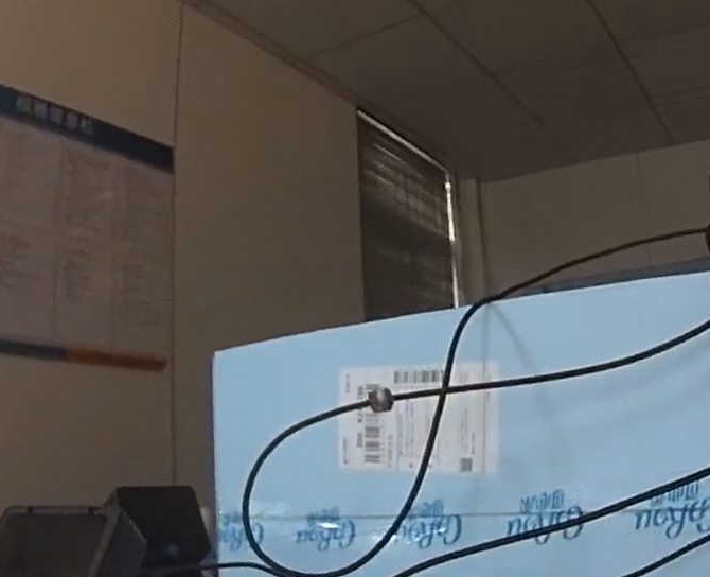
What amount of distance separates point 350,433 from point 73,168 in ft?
6.211

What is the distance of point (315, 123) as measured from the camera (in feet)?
10.707

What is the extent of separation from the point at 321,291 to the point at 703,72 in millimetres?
1933

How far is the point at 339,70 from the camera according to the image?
3252 millimetres

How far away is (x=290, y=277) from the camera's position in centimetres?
297.3

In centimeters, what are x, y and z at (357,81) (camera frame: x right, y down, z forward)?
(1.1, -90.0, 334.6)

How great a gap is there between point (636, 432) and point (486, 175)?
402.1cm

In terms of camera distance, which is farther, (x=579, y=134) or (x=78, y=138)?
(x=579, y=134)

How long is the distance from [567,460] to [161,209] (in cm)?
217.2

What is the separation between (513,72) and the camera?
10.775ft

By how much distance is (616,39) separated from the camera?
117.51 inches

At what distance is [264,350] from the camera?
0.599 metres

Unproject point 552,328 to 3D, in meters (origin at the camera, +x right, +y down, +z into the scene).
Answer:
(0.121, 0.022, 0.476)

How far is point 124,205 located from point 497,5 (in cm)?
153.4

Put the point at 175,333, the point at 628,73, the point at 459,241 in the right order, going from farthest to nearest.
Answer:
the point at 459,241 → the point at 628,73 → the point at 175,333

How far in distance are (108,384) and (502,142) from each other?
252.8 centimetres

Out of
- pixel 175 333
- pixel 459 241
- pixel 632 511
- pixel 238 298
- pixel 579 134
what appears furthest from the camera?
pixel 459 241

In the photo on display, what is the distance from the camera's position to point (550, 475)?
46.0cm

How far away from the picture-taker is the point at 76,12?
228.0 cm

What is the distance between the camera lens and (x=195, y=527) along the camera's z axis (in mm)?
650

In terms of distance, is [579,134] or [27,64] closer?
[27,64]

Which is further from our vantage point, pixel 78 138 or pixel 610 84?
pixel 610 84

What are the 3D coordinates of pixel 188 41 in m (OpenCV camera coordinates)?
(-0.582, -0.895, 2.694)
